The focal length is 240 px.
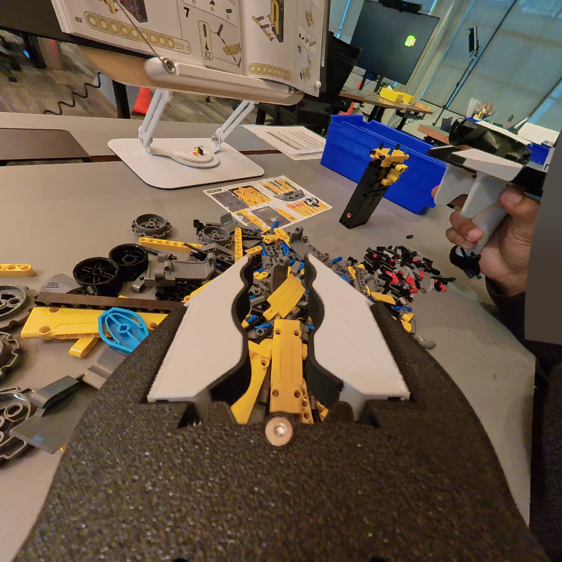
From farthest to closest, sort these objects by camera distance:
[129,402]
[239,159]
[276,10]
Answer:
1. [239,159]
2. [276,10]
3. [129,402]

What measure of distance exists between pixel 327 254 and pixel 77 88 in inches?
140.69

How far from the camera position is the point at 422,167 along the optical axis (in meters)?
0.474

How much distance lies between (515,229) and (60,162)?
0.580 metres

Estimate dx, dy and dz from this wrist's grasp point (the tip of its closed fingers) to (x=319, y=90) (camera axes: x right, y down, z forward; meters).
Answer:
(0.070, -0.331, 0.275)

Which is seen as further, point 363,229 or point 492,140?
point 492,140

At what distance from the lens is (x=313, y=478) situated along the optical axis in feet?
0.148

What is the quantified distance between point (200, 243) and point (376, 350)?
0.817 feet

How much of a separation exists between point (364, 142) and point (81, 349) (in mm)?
586

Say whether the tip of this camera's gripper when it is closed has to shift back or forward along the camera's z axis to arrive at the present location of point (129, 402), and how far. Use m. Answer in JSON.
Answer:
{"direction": "back", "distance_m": 0.092}

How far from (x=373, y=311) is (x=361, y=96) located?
3.380 m

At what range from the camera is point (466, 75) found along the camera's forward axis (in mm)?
4589

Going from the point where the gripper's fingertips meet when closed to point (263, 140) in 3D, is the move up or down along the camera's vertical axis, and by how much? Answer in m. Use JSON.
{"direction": "up", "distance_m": 0.349}

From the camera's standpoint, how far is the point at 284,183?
461mm

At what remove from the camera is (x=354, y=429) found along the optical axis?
52 millimetres

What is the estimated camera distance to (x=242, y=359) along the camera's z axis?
0.072 m

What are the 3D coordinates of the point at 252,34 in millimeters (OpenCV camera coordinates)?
(-35, -303, 289)

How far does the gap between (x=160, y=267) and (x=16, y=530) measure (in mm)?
171

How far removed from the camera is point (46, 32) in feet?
0.602

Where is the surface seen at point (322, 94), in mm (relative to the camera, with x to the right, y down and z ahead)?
(336, -1523, 1927)

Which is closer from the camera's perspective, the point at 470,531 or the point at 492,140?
the point at 470,531

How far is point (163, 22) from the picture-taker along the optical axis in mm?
229

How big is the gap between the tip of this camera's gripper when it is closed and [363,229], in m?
0.310

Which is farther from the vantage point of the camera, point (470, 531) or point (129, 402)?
point (129, 402)

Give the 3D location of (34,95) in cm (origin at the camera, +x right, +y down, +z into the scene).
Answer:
(-214.9, -161.8, 205.7)

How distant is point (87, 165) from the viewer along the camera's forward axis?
325 millimetres

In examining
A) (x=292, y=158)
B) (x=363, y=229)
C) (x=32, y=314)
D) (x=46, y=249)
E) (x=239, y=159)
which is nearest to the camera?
(x=32, y=314)
